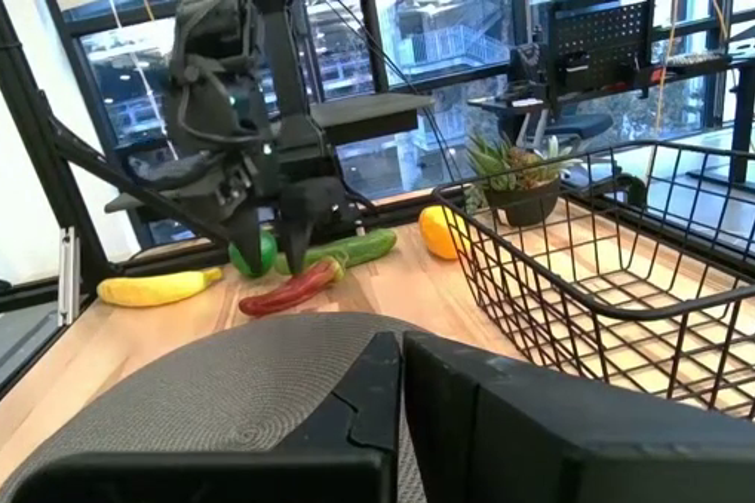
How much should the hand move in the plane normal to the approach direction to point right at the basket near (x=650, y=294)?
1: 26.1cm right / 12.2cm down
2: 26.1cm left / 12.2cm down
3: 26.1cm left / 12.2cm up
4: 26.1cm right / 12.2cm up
1: 26.1cm right / 12.2cm down
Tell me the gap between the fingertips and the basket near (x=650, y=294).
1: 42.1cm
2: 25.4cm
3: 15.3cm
1: 42.1cm
